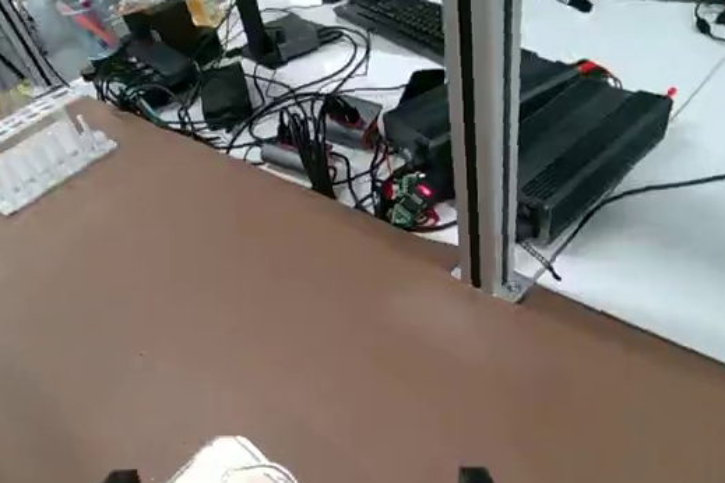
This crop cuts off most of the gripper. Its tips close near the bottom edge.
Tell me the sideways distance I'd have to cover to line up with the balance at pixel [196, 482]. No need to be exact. 4 inches left.
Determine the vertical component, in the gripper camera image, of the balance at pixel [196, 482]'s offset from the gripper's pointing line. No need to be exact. 5 inches down.
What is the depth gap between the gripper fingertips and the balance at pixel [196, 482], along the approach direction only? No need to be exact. 10 inches.
